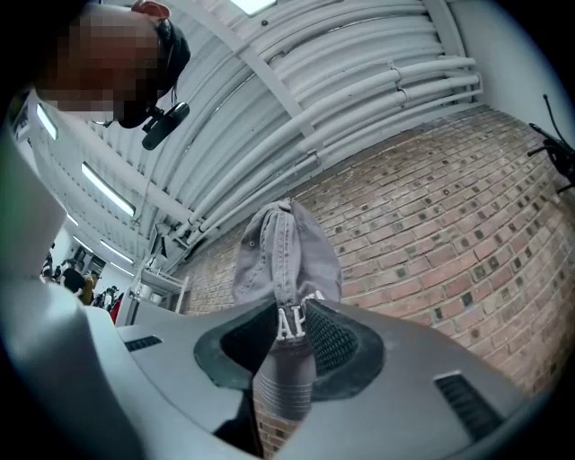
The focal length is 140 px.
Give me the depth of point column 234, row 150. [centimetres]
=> 122.4
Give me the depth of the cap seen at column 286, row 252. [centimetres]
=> 13.0
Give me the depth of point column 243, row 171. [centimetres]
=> 103.1
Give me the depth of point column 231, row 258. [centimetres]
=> 116.7
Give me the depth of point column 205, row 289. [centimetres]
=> 117.2
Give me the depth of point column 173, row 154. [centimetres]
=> 116.0
